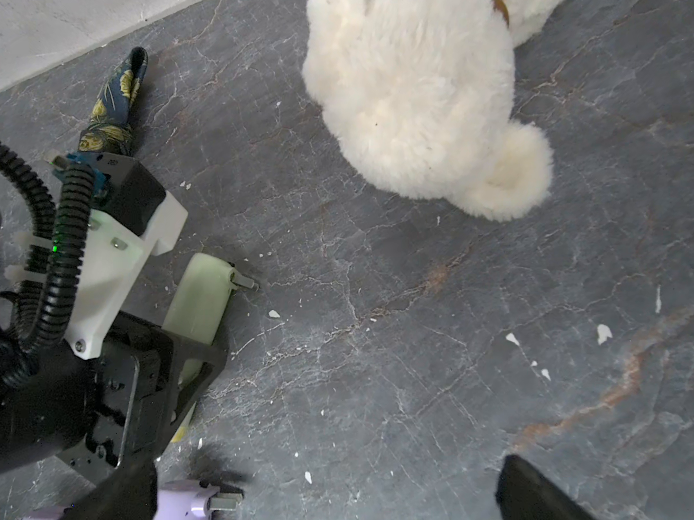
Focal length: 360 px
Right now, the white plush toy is 17.6 centimeters from the gripper tips.
